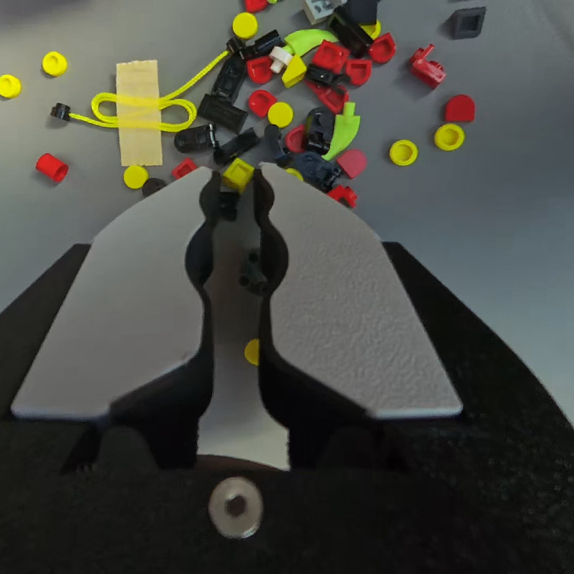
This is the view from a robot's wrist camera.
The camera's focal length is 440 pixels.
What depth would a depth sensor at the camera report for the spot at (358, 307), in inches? about 3.3 in
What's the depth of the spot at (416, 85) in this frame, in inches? about 5.2 in
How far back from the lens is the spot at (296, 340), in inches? about 3.0 in
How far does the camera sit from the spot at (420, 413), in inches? about 2.8 in
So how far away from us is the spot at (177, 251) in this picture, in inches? about 3.5 in
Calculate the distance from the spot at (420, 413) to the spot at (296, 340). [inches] about 0.8 in
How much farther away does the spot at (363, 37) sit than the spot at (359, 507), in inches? about 2.7 in
